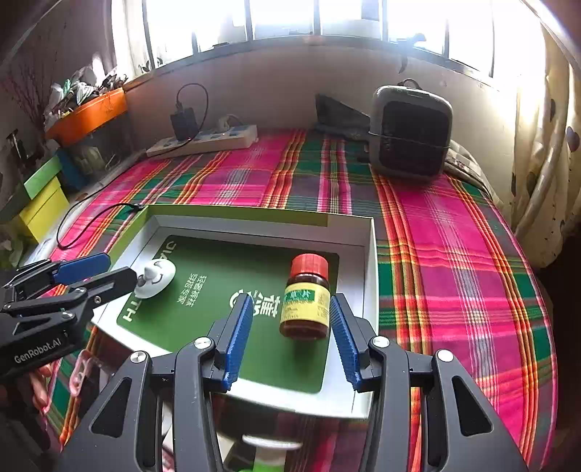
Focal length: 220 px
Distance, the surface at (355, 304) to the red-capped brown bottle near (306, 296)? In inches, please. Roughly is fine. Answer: ~2 in
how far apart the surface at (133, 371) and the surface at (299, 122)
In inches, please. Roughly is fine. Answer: ~20 in
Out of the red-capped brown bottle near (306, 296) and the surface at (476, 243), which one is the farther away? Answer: the surface at (476, 243)
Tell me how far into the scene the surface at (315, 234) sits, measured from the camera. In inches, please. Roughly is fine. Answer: ~8 in
